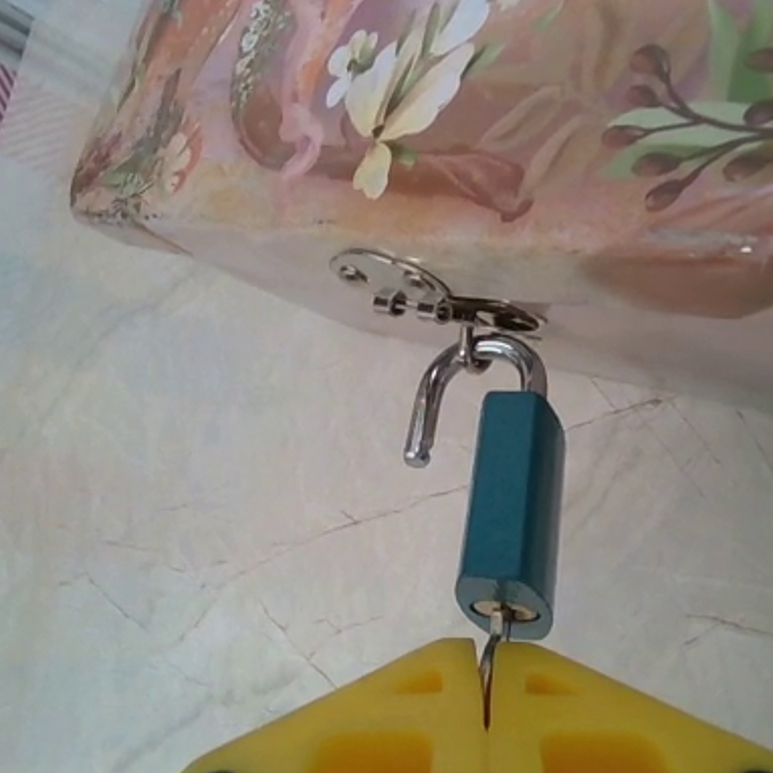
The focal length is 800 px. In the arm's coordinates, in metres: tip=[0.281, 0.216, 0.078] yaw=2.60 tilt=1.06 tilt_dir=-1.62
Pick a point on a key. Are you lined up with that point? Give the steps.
Key: pixel (491, 646)
Going straight down, the gripper lands at: (737, 699)
Gap right in the image ≈ 0.005 m (measured in the arm's xy plane; from this camera angle, the point appears left of the landing spot)
Gap up in the image ≈ 0.004 m
Image right, in the arm's axes = (cos(yaw), sin(yaw)) = (cos(2.60), sin(2.60)) = (-0.857, 0.516)
Image up, in the arm's axes = (-sin(yaw), cos(yaw)) = (-0.516, -0.857)
Move = gap right × image right + gap up × image up = 0.005 × (-0.857, 0.516) + 0.004 × (-0.516, -0.857) = (-0.006, -0.001) m
New position = tip + move = (0.281, 0.216) + (-0.006, -0.001) = (0.275, 0.215) m
Distance to move = √((-0.006)² + (-0.001)²) = 0.006 m
Lined up (within 0.02 m)? 0.006 < 0.02, so yes
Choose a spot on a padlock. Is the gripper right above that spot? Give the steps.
Padlock: pixel (509, 505)
Going straight down, the gripper lands at: (737, 699)
Gap right in the image ≈ 0.008 m (measured in the arm's xy plane; from this camera angle, the point appears left of the landing spot)
Gap up in the image ≈ 0.019 m
Image right, in the arm's axes = (cos(yaw), sin(yaw)) = (cos(2.60), sin(2.60)) = (-0.857, 0.516)
Image up, in the arm's axes = (-sin(yaw), cos(yaw)) = (-0.516, -0.857)
Move = gap right × image right + gap up × image up = 0.008 × (-0.857, 0.516) + 0.019 × (-0.516, -0.857) = (-0.017, -0.012) m
New position = tip + move = (0.281, 0.216) + (-0.017, -0.012) = (0.264, 0.204) m
Distance to move = √((-0.017)² + (-0.012)²) = 0.021 m
Lined up (within 0.02 m)? 0.021 ≥ 0.02, so no
